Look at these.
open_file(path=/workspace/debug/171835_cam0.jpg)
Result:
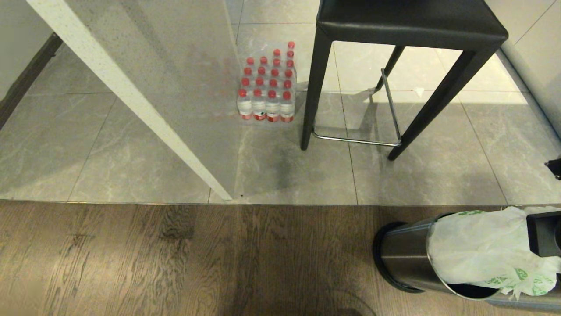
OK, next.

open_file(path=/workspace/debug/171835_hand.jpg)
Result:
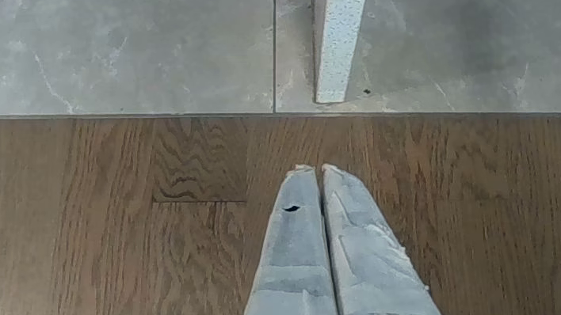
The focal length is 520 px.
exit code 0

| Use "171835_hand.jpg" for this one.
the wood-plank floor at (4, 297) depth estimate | 67 cm |
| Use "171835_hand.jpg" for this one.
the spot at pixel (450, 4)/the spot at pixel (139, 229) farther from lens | the spot at pixel (450, 4) |
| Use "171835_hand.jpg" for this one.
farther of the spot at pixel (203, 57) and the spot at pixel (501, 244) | the spot at pixel (203, 57) |
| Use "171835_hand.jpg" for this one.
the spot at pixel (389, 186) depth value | 73 cm |
